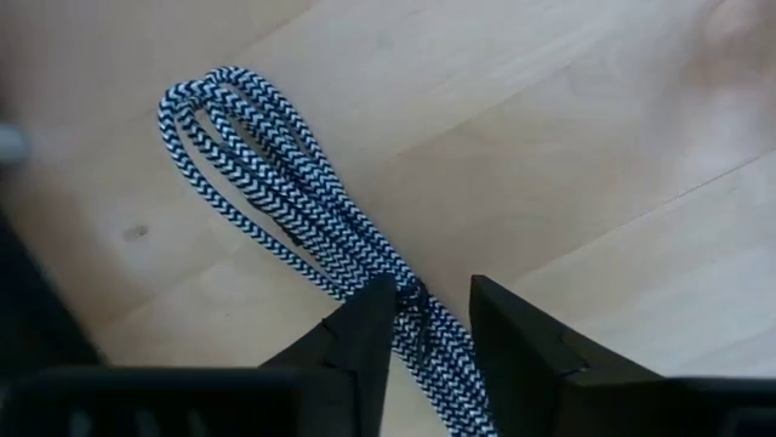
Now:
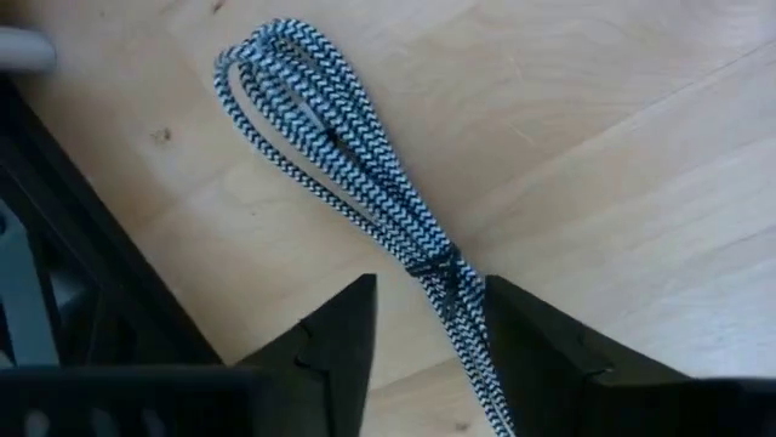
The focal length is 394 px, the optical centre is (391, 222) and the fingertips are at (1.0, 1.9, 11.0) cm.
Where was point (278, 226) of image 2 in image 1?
[254, 327]
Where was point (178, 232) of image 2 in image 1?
[147, 332]
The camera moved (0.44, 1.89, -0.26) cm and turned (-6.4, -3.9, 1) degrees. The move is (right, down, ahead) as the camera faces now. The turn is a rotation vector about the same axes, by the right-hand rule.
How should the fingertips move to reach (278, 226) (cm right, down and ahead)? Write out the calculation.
Match in image 1: (254, 327)
Lens distortion: small
With the camera's turn undone = (254, 327) rotated by (6.4, 3.9, -1) degrees = (288, 281)
Shift in y = 281 - 226 = 55 px
Pixels from centre = 281 - 222 = 59 px
Depth = (focal length * move down - pixels from centre * move ahead) / shift = (394 * 1.89 - 59 * (-0.26)) / 55 = (744.66 - (-15.34)) / 55 = 760 / 55 = 13.8 cm
Right of the camera = (x - centre x) * depth / focal length = (278 - 391) * 13.8 / 394 = -4.0 cm
Down from the camera = (y - centre y) * depth / focal length = (226 - 222) * 13.8 / 394 = 0.1 cm
From the fingertips = (right, down, depth) - fingertips = (-4.0, 0.1, 13.8) - (1.0, 1.9, 11.0) = (-5.0, -1.8, 2.8) cm
Between the fingers? no
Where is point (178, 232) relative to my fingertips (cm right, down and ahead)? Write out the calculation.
Match in image 1: (147, 332)
Lens distortion: small
With the camera's turn undone = (147, 332) rotated by (6.4, 3.9, -1) degrees = (189, 286)
Shift in y = 286 - 232 = 54 px
Pixels from centre = 286 - 222 = 64 px
Depth = (focal length * move down - pixels from centre * move ahead) / shift = (394 * 1.89 - 64 * (-0.26)) / 54 = (744.66 - (-16.64)) / 54 = 761.3 / 54 = 14.1 cm
Right of the camera = (x - centre x) * depth / focal length = (178 - 391) * 14.1 / 394 = -7.6 cm
Down from the camera = (y - centre y) * depth / focal length = (232 - 222) * 14.1 / 394 = 0.4 cm
From the fingertips = (right, down, depth) - fingertips = (-7.6, 0.4, 14.1) - (1.0, 1.9, 11.0) = (-8.6, -1.5, 3.1) cm
Between the fingers? no
